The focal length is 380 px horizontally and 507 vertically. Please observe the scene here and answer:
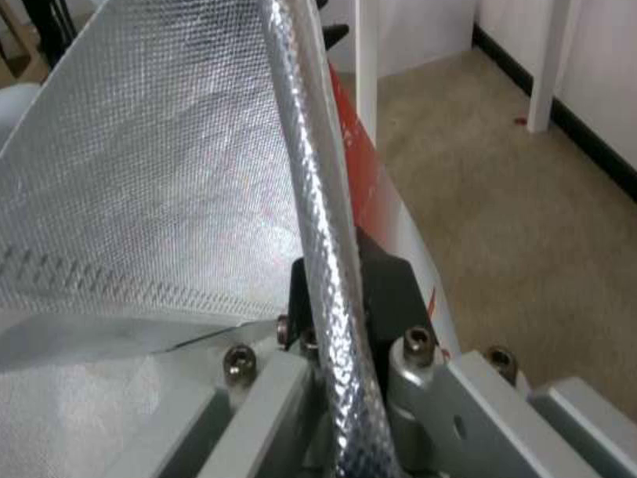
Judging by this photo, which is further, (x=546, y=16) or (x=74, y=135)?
(x=546, y=16)

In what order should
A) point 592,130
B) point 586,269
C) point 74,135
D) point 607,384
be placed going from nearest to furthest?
point 74,135
point 607,384
point 586,269
point 592,130

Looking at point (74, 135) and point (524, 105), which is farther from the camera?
point (524, 105)

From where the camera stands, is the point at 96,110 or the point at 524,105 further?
the point at 524,105

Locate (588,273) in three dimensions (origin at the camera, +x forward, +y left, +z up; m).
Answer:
(0.838, -0.596, -0.058)

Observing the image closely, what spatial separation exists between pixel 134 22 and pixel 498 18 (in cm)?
146.2

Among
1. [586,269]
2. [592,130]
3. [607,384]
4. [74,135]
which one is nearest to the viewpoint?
[74,135]

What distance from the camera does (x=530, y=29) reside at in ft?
3.86

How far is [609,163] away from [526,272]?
356mm

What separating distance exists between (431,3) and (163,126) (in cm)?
140.7

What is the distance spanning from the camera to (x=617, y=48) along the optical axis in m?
0.89

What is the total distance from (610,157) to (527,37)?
0.40 meters

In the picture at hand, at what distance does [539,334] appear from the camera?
0.78 meters

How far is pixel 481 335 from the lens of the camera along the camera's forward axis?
0.79 metres

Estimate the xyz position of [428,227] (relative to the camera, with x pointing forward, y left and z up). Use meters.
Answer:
(0.993, -0.288, 0.022)

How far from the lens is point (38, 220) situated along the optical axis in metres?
0.15

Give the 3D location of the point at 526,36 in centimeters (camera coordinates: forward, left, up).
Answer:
(120.1, -66.0, 48.3)

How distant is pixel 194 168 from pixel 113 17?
0.179ft

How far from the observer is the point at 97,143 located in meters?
0.15

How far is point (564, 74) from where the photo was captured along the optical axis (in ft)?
3.51

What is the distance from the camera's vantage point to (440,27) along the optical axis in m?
1.40

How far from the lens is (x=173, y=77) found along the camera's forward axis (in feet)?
0.52

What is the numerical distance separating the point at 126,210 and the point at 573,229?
1019mm
